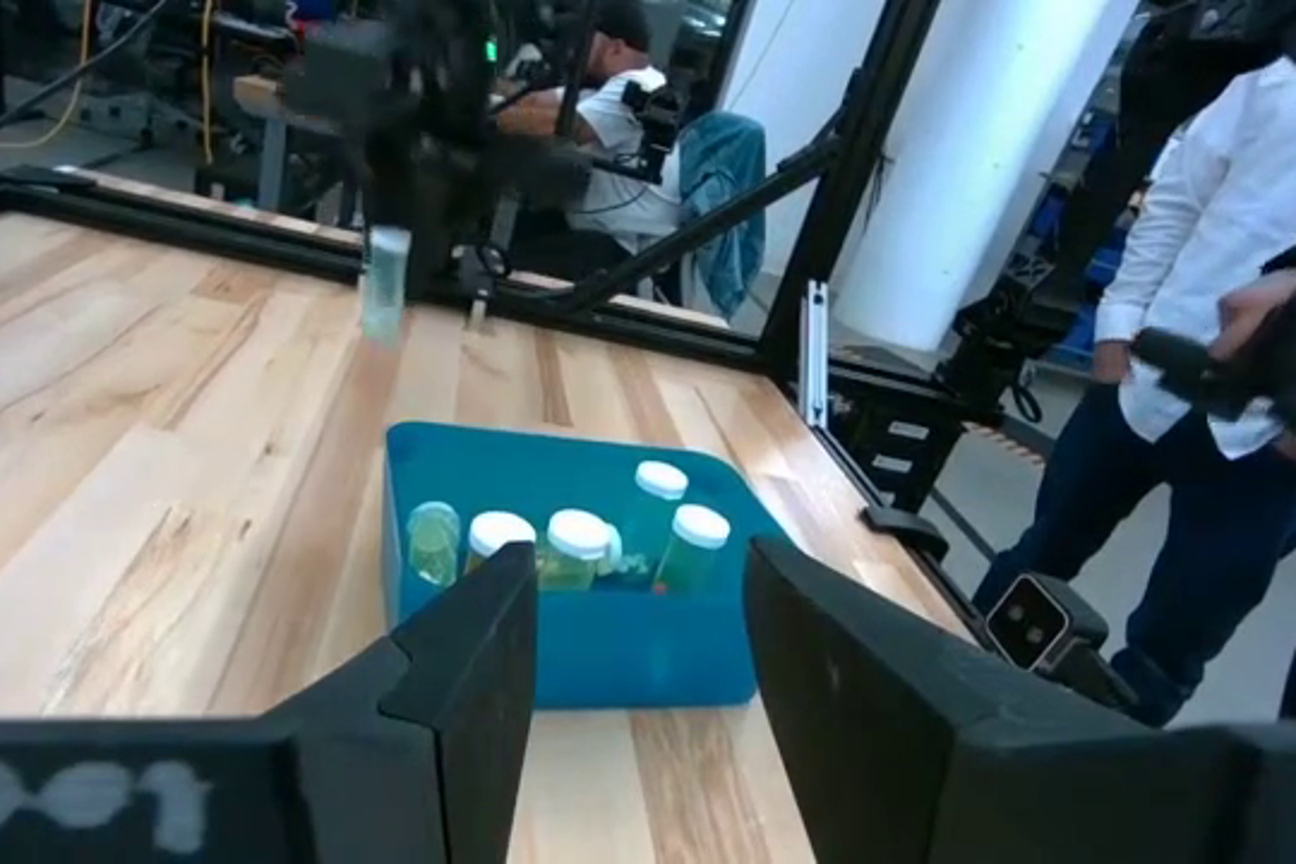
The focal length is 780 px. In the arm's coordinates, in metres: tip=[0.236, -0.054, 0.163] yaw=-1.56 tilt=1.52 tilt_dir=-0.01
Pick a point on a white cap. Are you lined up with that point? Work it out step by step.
White cap: pixel (699, 524)
Spot straight below the gripper: below the image
Gap right in the image ≈ 0.080 m
Gap up in the image ≈ 0.238 m
Image right, in the arm's axes = (cos(yaw), sin(yaw)) = (cos(-1.56), sin(-1.56)) = (0.011, -1.000)
Image up, in the arm's axes = (-sin(yaw), cos(yaw)) = (1.000, 0.011)
Move = gap right × image right + gap up × image up = 0.080 × (0.011, -1.000) + 0.238 × (1.000, 0.011) = (0.239, -0.077) m
Goal = tip + move = (0.236, -0.054) + (0.239, -0.077) = (0.475, -0.131) m
Length of the move = √(0.239² + (-0.077)²) = 0.251 m
Lined up (within 0.02 m)? 0.251 ≥ 0.02, so no
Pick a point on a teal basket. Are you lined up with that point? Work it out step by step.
Teal basket: pixel (639, 649)
Spot straight below the gripper: below the image
Gap right in the image ≈ 0.055 m
Gap up in the image ≈ 0.173 m
Image right, in the arm's axes = (cos(yaw), sin(yaw)) = (cos(-1.56), sin(-1.56)) = (0.011, -1.000)
Image up, in the arm's axes = (-sin(yaw), cos(yaw)) = (1.000, 0.011)
Move = gap right × image right + gap up × image up = 0.055 × (0.011, -1.000) + 0.173 × (1.000, 0.011) = (0.174, -0.053) m
Goal = tip + move = (0.236, -0.054) + (0.174, -0.053) = (0.410, -0.107) m
Length of the move = √(0.174² + (-0.053)²) = 0.182 m
Lined up (within 0.02 m)? 0.182 ≥ 0.02, so no
